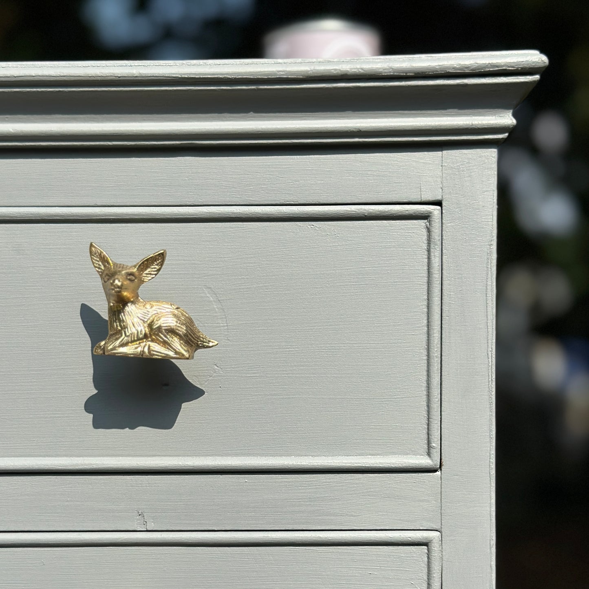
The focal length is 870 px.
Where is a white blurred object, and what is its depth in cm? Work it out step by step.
Location: (322, 40)
Edges: (263, 42), (380, 38)
Size in pixels = sqrt((380 - 263)^2 + (42 - 38)^2) = 117 px
Physical size: about 6.3 cm
Distance from the camera = focal length * physical size / size in pixels = 870 * 6.3 / 117 = 46.8 cm
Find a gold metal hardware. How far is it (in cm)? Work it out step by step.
Location: (143, 315)
Edges: (90, 244), (182, 358)
Size in pixels = sqrt((182 - 90)^2 + (358 - 244)^2) = 146 px
Physical size: about 6.5 cm
Distance from the camera = focal length * physical size / size in pixels = 870 * 6.5 / 146 = 38.7 cm
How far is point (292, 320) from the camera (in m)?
0.401
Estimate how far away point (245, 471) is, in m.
0.405
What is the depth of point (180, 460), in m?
0.402
